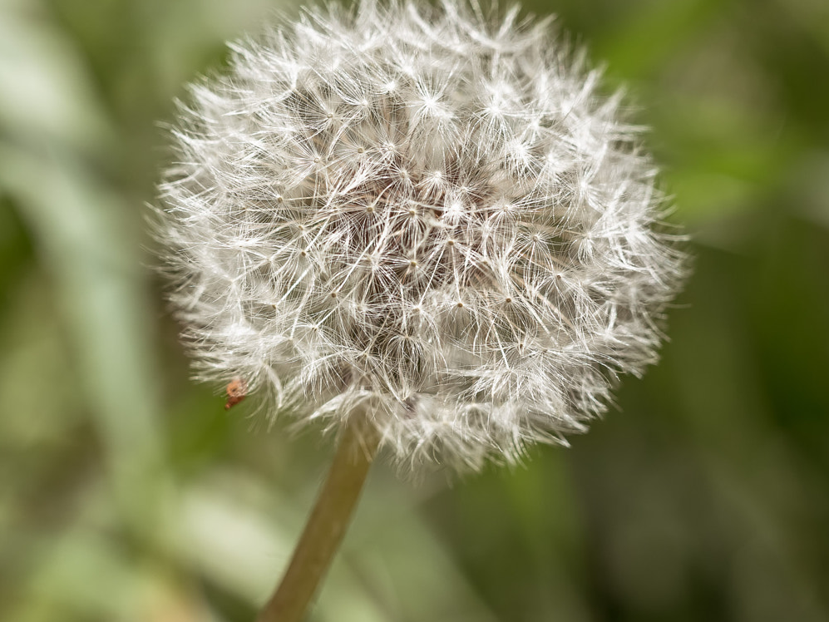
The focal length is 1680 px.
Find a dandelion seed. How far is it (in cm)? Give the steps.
Pixel: (432, 209)
Endpoints: (177, 132), (657, 321)
Span in the image = sqrt((657 - 177)^2 + (321 - 132)^2) = 516 px
Physical span: about 4.1 cm
Distance = focal length * physical span / span in the image = 1680 * 4.1 / 516 = 13.3 cm
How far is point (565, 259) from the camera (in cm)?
13.4
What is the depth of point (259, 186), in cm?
13.5
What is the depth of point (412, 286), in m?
0.126
